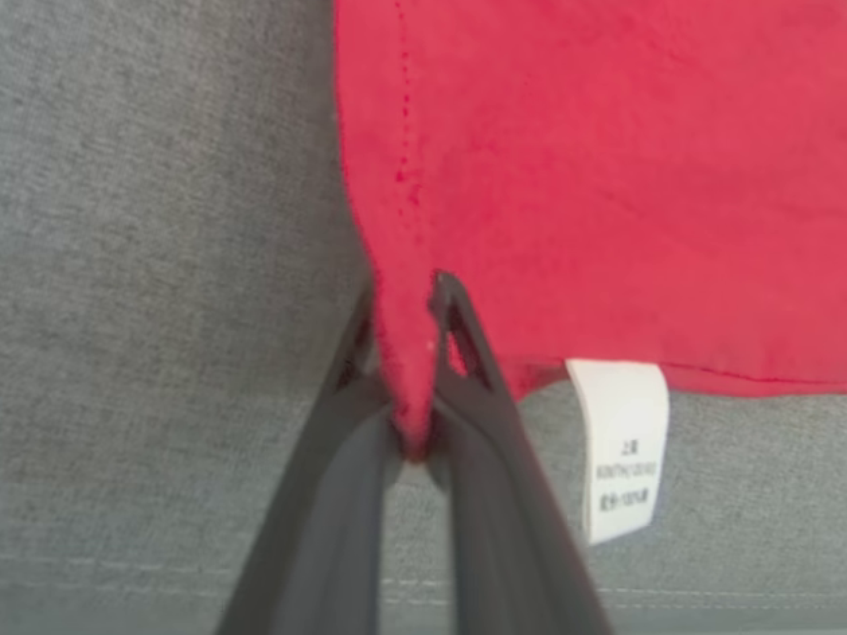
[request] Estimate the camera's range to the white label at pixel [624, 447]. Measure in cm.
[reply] 12.1 centimeters
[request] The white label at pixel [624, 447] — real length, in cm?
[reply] 3.2 centimeters
